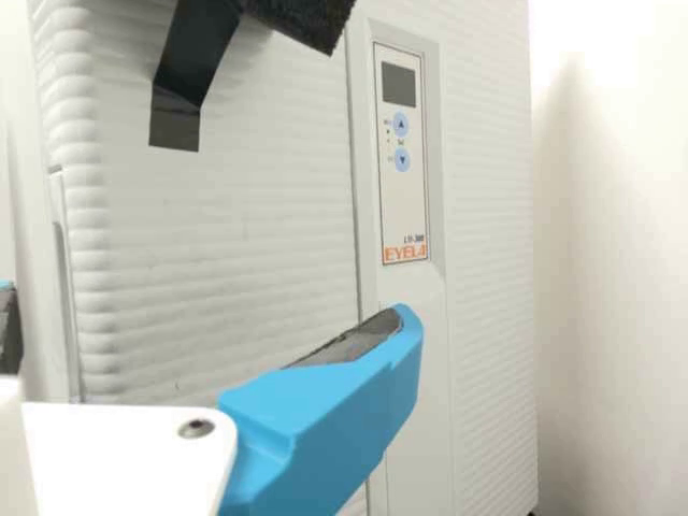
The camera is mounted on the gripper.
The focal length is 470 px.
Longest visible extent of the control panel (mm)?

104

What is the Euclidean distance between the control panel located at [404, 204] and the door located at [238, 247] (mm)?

93

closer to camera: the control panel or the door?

door

